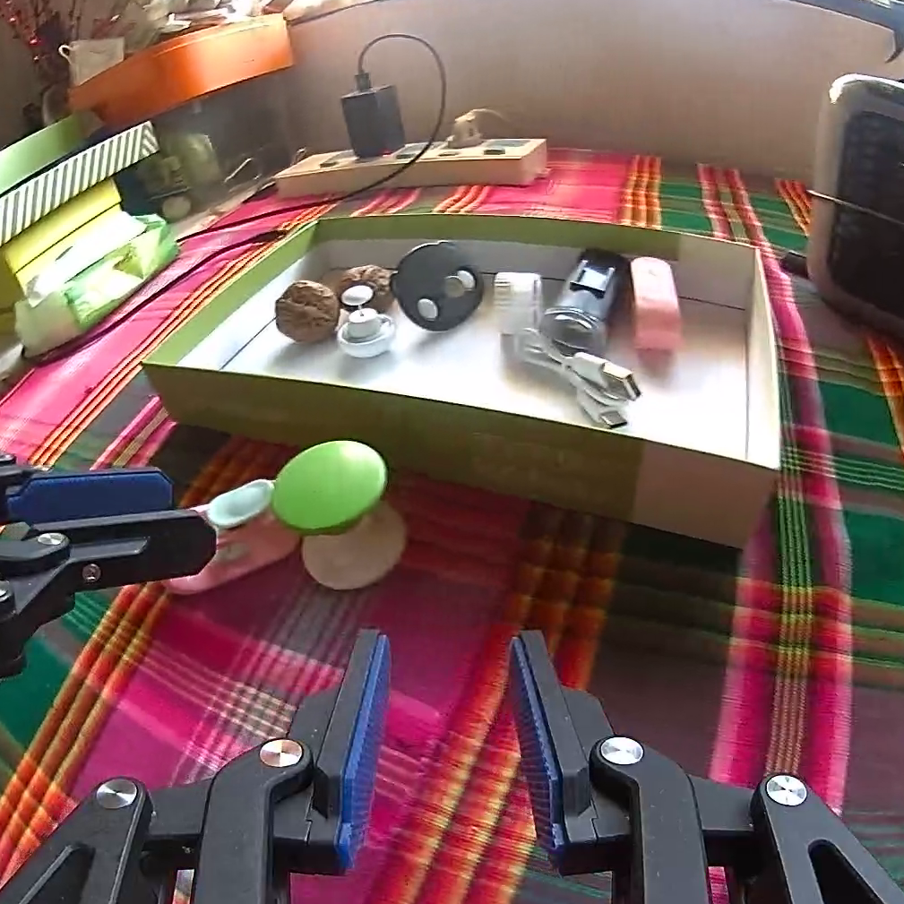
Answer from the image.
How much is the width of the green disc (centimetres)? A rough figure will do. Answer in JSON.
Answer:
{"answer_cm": 3}
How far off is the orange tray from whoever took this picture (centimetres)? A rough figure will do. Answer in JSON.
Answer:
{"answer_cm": 37}
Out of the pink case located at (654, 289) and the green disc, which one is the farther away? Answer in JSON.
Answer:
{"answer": "pink case"}
